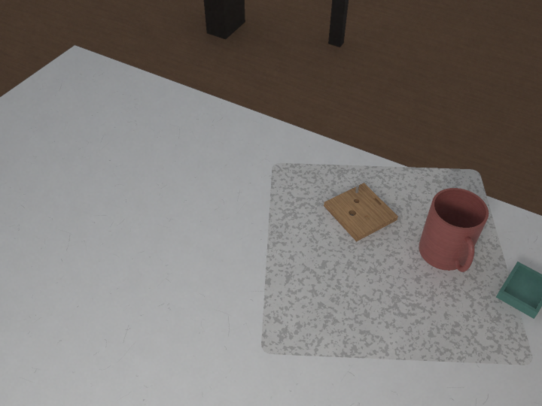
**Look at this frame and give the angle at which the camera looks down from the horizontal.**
around 48 degrees

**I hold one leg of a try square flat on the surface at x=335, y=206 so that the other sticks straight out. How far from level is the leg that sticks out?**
around 89 degrees

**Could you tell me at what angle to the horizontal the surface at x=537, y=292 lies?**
around 0 degrees

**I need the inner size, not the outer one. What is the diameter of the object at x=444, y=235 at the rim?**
around 9cm

